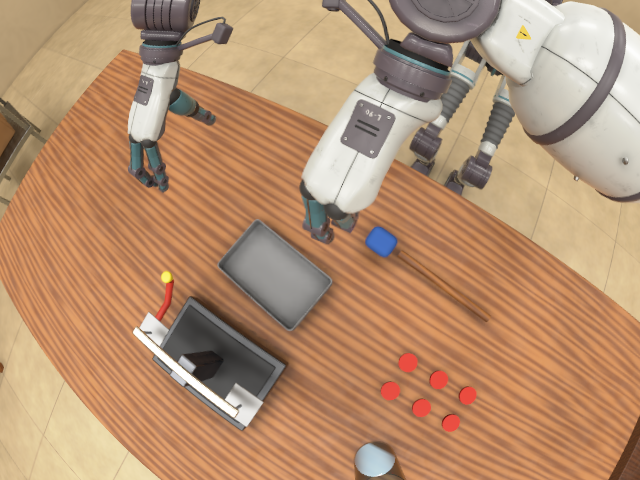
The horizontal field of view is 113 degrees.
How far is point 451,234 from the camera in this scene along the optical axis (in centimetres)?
69.6

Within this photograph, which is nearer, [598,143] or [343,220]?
[598,143]

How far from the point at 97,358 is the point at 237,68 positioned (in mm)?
1870

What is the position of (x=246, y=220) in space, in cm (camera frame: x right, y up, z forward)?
(-17.1, 4.5, 74.1)

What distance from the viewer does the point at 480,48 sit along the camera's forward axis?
0.192 m

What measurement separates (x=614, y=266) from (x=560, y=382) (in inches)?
55.32

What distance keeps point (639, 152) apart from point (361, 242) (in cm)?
58.5

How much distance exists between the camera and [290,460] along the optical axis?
58.9cm

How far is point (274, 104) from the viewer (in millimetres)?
826

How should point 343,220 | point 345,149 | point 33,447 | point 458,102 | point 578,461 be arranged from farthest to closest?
point 33,447 → point 458,102 → point 578,461 → point 343,220 → point 345,149

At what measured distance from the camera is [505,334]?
626 millimetres

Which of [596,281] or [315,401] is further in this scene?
[596,281]

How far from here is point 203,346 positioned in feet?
2.044

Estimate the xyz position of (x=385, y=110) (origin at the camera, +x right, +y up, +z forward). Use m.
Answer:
(0.050, 0.100, 0.233)

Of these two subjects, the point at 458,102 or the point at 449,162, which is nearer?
the point at 458,102

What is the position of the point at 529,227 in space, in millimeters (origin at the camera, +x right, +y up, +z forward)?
(1101, 66, 1462)

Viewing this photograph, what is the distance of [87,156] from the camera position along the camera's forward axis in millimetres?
847

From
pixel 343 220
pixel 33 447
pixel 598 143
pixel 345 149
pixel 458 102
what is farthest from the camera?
pixel 33 447

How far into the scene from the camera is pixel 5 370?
1438mm

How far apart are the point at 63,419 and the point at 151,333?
1760 millimetres

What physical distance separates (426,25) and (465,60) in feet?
6.940

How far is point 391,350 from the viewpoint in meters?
0.641

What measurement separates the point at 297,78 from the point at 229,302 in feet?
5.188
